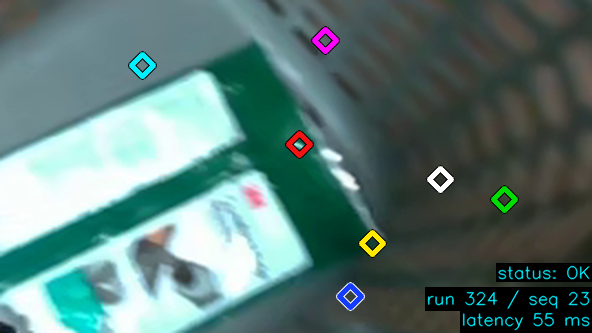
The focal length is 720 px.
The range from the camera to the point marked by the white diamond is 0.378 meters.
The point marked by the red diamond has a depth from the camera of 0.425 meters.
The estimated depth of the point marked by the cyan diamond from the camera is 0.425 meters.
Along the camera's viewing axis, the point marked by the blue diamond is 0.391 meters out.
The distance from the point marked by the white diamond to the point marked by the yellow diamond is 0.064 meters.
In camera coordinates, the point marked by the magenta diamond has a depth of 0.407 meters.
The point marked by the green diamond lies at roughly 0.315 meters from the camera.
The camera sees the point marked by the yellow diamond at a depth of 0.421 meters.
